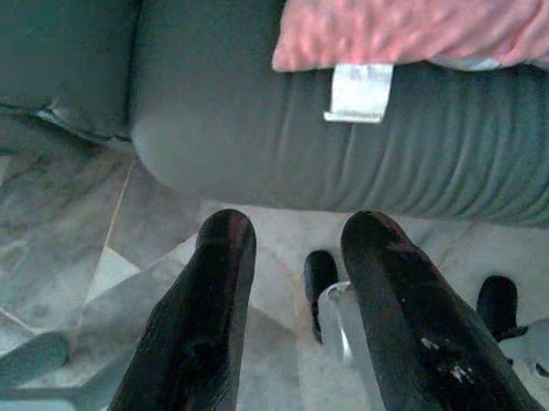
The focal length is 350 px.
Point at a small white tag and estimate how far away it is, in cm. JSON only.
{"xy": [361, 87], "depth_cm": 28.6}
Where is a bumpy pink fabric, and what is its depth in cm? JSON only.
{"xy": [324, 33], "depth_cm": 26.2}
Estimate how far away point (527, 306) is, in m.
0.68
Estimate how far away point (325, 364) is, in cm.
69.2
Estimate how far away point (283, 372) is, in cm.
69.5
